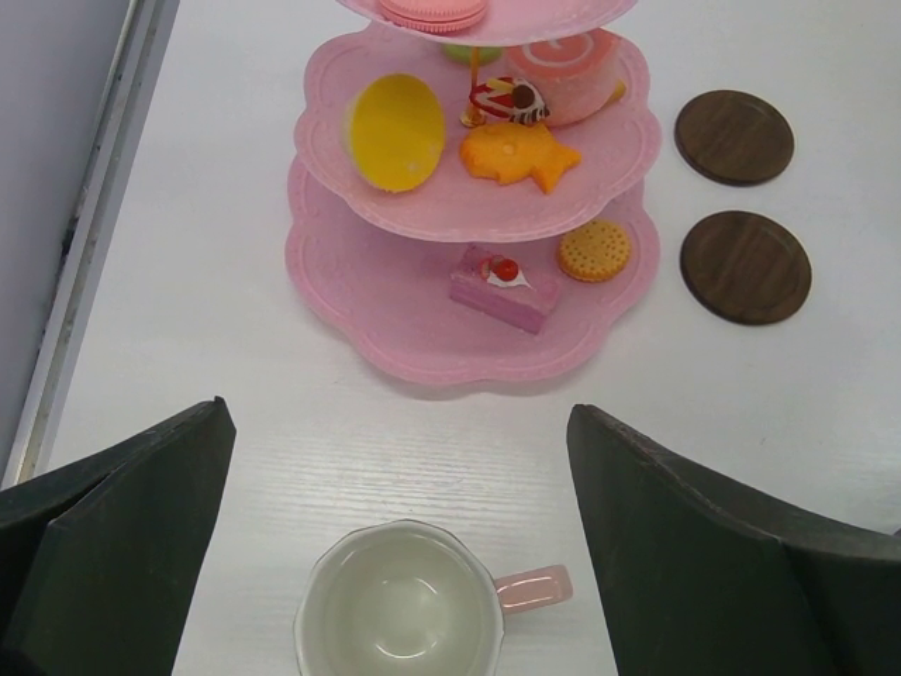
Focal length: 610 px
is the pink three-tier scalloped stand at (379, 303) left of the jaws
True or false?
True.
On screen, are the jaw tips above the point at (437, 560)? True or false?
True.
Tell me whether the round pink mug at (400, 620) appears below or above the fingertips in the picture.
Below.
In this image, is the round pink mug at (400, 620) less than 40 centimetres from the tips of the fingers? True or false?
True.
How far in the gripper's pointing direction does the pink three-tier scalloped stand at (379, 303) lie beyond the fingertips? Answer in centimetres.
Around 20.3 centimetres.
